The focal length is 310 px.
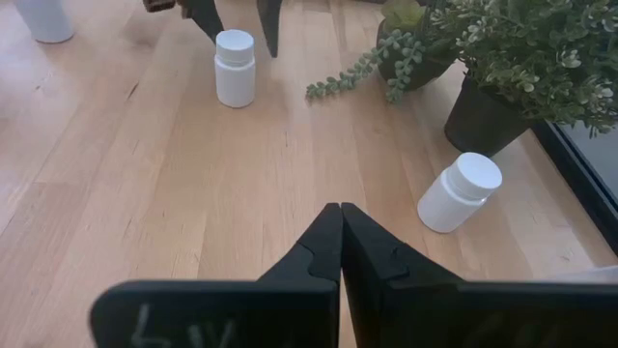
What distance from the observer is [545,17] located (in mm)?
208

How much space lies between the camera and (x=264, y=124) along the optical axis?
33.2 cm

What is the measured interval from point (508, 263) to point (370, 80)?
258 mm

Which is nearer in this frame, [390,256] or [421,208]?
[390,256]

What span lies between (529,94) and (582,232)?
0.590 feet

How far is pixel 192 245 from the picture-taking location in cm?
24.3

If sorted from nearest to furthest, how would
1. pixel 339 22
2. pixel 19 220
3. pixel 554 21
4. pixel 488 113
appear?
pixel 554 21 → pixel 19 220 → pixel 488 113 → pixel 339 22

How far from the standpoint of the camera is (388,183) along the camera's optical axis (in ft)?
1.019

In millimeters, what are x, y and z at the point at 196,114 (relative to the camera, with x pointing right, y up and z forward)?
(-117, 62, 326)

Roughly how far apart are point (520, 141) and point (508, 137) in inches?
3.20

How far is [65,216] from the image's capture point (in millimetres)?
241

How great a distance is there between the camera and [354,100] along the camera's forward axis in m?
0.380

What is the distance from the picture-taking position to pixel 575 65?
0.691 feet

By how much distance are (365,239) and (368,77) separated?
0.367 meters

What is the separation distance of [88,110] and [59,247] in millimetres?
146

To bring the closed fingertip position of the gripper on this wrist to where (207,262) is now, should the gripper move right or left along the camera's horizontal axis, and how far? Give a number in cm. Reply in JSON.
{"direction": "left", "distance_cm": 8.8}

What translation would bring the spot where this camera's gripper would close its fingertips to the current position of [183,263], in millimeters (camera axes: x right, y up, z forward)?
(-104, -48, 125)

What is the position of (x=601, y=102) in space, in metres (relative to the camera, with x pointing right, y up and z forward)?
(0.203, 0.050, 0.216)

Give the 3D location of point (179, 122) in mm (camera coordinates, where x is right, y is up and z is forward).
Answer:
(-131, 52, 316)

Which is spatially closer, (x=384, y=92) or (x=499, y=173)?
(x=499, y=173)

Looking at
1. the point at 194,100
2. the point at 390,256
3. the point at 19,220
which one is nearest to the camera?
the point at 390,256

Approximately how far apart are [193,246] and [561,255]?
0.329 meters

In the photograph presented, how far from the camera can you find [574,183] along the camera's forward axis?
34.1cm

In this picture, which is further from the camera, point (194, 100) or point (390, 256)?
point (194, 100)

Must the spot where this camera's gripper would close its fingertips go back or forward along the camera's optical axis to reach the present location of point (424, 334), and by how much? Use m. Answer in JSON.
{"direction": "back", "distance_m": 0.063}

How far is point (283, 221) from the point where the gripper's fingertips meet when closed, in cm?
16.3

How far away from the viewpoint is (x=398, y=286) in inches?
2.27
